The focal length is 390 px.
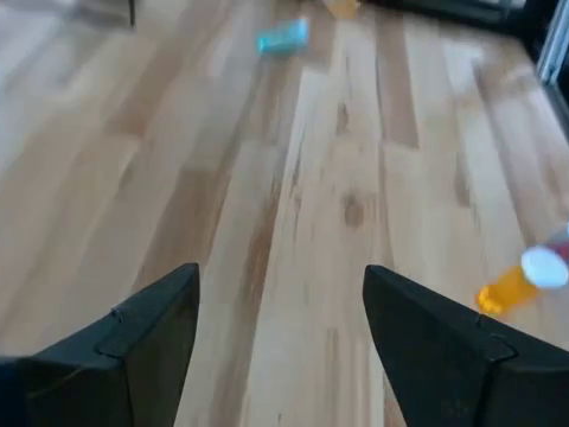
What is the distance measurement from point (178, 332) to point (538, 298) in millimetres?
334

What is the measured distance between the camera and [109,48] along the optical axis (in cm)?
41.0

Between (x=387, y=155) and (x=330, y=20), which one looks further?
(x=330, y=20)

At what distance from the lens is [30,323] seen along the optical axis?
0.750 feet

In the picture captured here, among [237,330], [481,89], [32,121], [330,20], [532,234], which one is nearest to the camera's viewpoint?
[237,330]

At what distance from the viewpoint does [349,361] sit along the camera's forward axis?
25.9 centimetres

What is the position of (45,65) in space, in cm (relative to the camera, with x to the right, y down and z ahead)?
(-24.4, -15.1, 37.2)

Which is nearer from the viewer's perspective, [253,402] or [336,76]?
[253,402]

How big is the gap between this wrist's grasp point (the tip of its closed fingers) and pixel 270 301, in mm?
168

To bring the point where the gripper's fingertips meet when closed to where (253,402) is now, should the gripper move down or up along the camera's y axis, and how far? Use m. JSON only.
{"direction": "down", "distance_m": 0.095}

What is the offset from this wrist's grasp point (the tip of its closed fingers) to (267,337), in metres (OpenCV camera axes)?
(-0.013, 0.063, 0.146)

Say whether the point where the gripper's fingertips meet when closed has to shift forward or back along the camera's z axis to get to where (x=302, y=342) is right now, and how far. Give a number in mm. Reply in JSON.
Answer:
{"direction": "forward", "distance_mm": 150}

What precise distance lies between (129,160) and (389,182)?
0.774 ft

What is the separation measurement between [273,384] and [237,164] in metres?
0.188

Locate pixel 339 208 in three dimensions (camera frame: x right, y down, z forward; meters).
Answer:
(0.047, -0.005, 0.337)

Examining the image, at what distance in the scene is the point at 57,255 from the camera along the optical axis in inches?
10.15

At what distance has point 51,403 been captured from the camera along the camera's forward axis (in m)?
0.036

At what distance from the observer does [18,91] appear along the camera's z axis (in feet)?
1.125

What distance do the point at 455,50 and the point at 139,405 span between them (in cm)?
61.1

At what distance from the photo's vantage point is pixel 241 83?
415mm

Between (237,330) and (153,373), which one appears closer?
(153,373)

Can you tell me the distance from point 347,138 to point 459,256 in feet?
0.502

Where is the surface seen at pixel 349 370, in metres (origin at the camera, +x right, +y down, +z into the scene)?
(0.042, 0.103, 0.255)

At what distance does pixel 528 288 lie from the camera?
0.271 meters

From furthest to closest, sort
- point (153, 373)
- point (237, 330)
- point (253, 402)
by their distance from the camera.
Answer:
point (237, 330)
point (253, 402)
point (153, 373)

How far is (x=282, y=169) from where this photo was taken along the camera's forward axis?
35.1 cm

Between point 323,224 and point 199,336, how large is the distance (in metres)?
0.135
